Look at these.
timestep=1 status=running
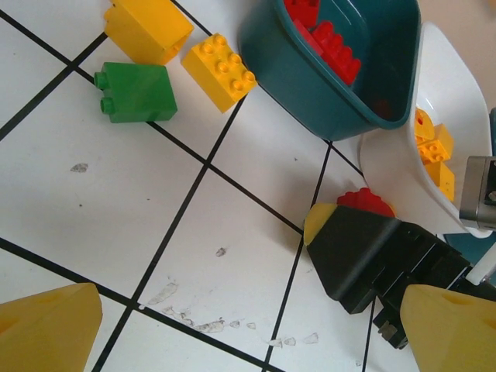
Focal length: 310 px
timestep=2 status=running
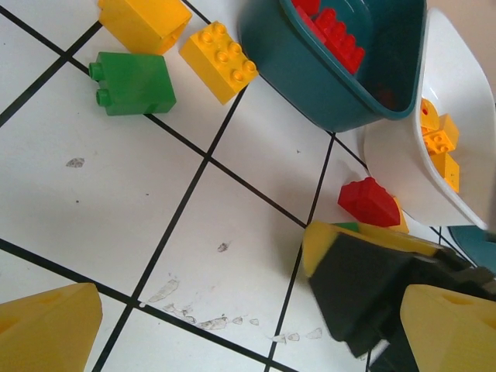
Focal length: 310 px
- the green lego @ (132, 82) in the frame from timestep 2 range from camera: 7 in
